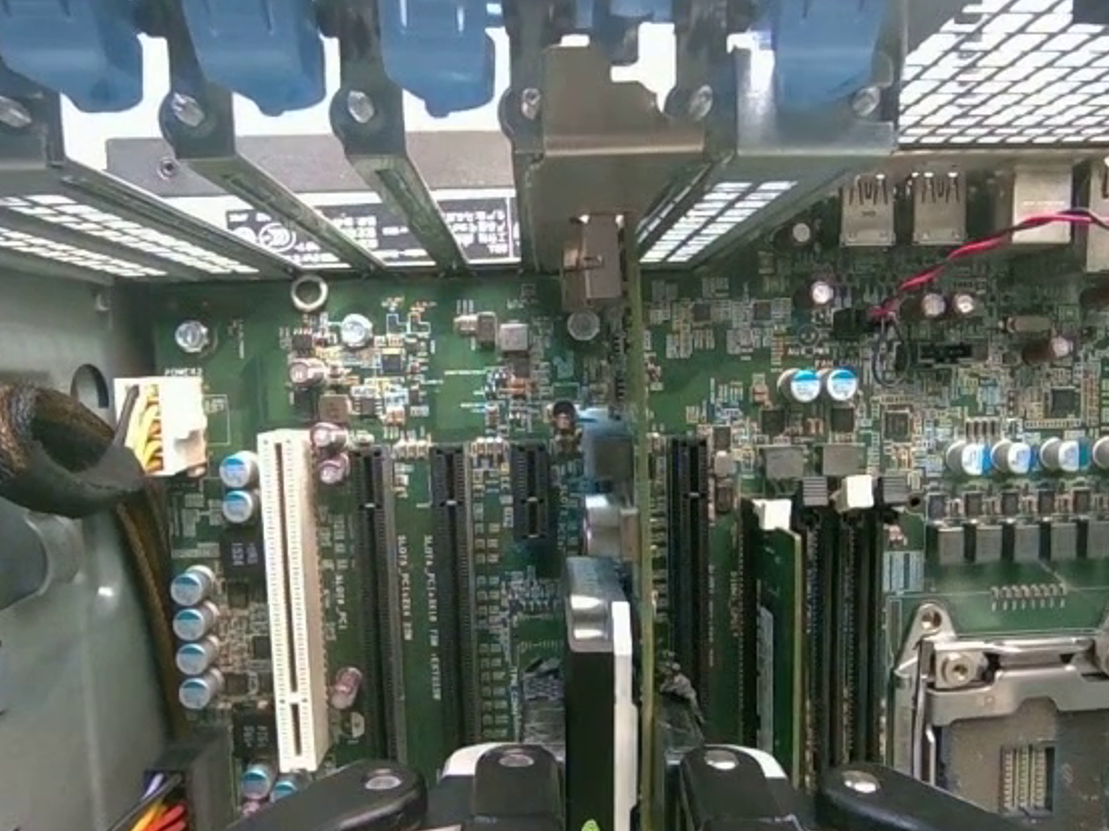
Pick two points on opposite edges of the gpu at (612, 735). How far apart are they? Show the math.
Physical size ≈ 1.2 cm
Edges: (566, 735), (637, 735)
Size in the image = 637 − 566 = 71 px
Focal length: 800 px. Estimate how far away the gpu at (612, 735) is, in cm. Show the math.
Depth = focal length × physical size / size in the image = 800 × 1.2 / 71 = 13.5 cm
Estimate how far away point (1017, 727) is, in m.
0.217
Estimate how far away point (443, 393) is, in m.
0.206
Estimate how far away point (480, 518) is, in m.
0.209
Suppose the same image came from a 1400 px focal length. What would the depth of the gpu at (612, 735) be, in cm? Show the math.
Depth = focal length × physical size / size in the image = 1400 × 1.2 / 71 = 23.7 cm
